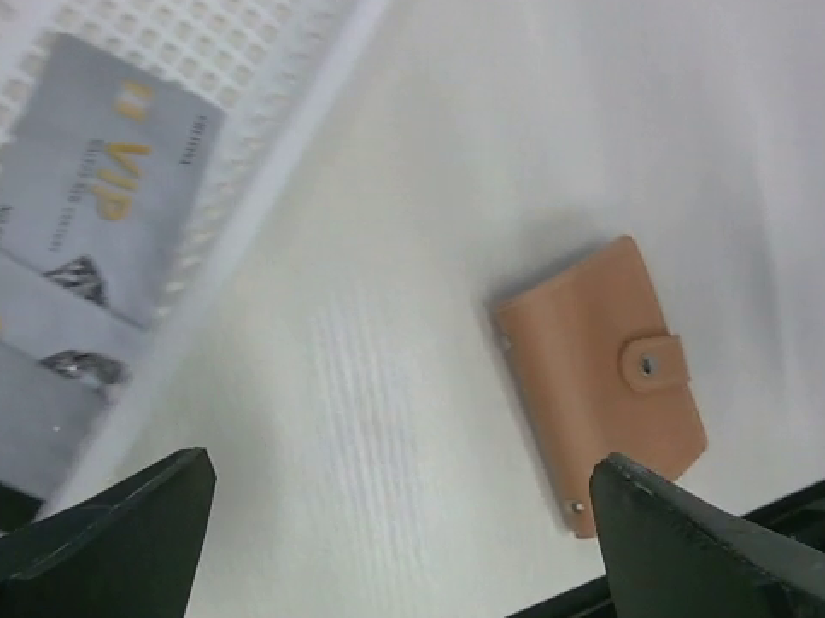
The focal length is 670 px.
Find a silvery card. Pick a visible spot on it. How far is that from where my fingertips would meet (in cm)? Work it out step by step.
Where the fingertips would meet: pixel (397, 471), depth ≈ 14.9 cm
Silvery card: pixel (105, 157), depth ≈ 20.9 cm
Ahead = object depth − fingertip depth = 20.9 − 14.9 = 6.0 cm
Right of the fingertips ≈ -9.2 cm
Down from the fingertips ≈ -9.1 cm
Total distance = √(ahead² + right² + down²) = √(6.0² + (-9.2)² + (-9.1)²) = 14.3 cm
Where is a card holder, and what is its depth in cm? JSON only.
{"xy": [598, 366], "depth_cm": 27.0}
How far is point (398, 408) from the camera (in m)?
0.254
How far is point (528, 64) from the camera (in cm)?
28.1
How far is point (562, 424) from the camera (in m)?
0.266
